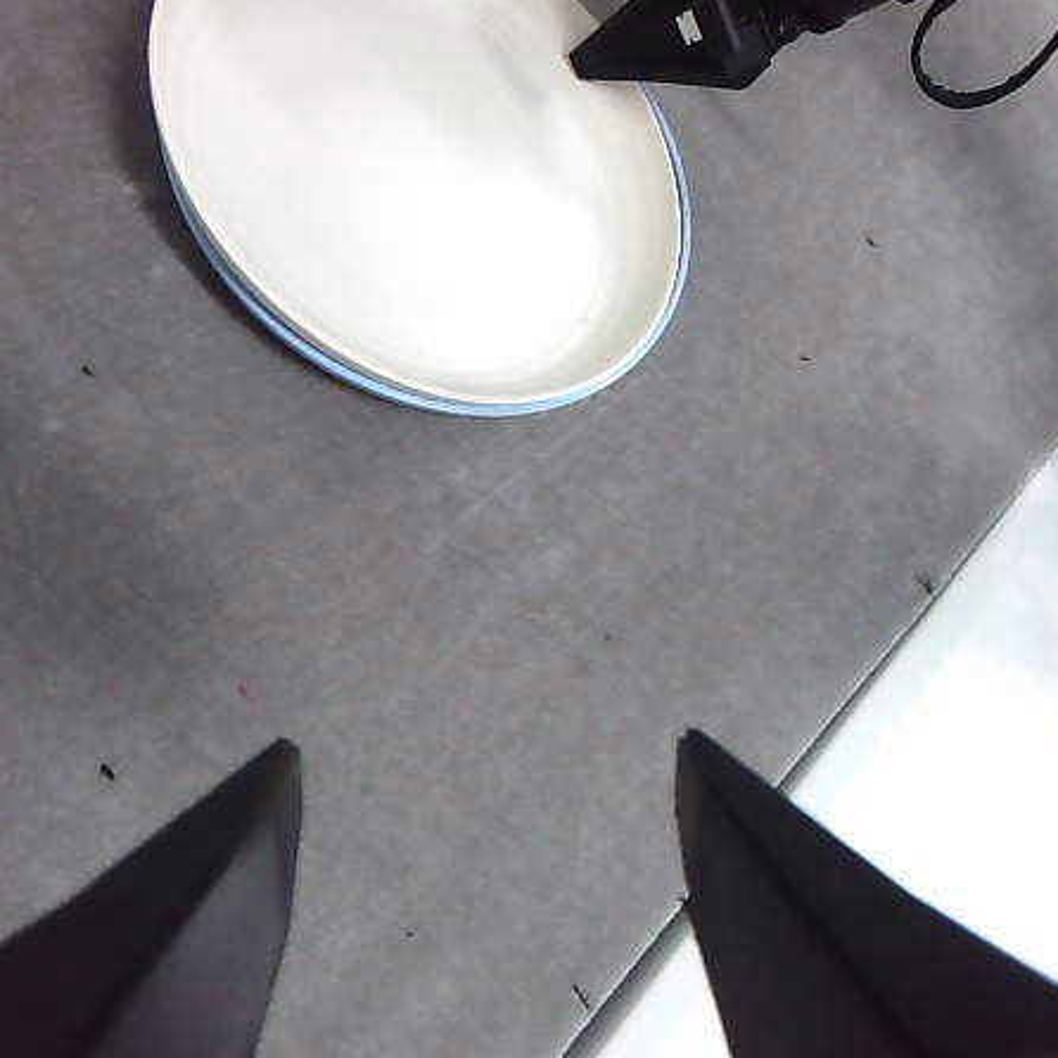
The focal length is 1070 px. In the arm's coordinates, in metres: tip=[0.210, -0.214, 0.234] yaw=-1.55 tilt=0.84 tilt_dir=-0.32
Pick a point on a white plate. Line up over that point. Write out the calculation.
White plate: at (456, 212)
Spot straight below the gripper: (242, 901)
Error right in the picture ≈ 0.055 m
Error up in the picture ≈ 0.244 m
Picture right, in the arm's axes = (cos(yaw), sin(yaw)) = (cos(-1.55), sin(-1.55)) = (0.021, -1.000)
Picture up, in the arm's axes = (-sin(yaw), cos(yaw)) = (1.000, 0.021)
Move = error right * picture right + error up * picture up = 0.055 * (0.021, -1.000) + 0.244 * (1.000, 0.021) = (0.245, -0.050) m
Target = tip + move = (0.210, -0.214) + (0.245, -0.050) = (0.455, -0.264) m
Distance to move = sqrt(0.245^2 + (-0.050)^2) = 0.250 m
Lined up to begin with (within 0.02 m)? 0.250 >= 0.02, so no
